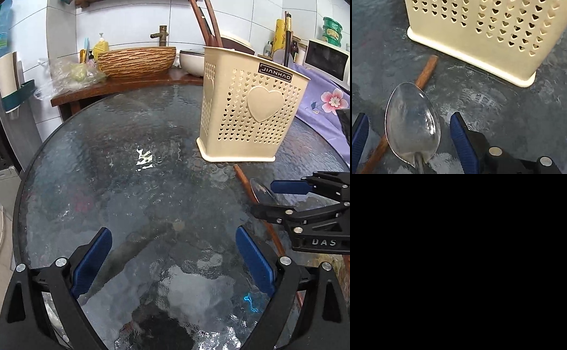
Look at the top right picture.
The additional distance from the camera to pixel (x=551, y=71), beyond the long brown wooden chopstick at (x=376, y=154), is 7 centimeters.
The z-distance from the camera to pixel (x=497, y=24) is 12 centimeters.
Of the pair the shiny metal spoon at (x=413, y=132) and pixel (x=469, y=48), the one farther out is pixel (x=469, y=48).
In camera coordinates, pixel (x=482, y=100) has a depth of 15 centimeters.
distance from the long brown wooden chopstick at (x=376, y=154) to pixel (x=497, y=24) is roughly 12 centimeters
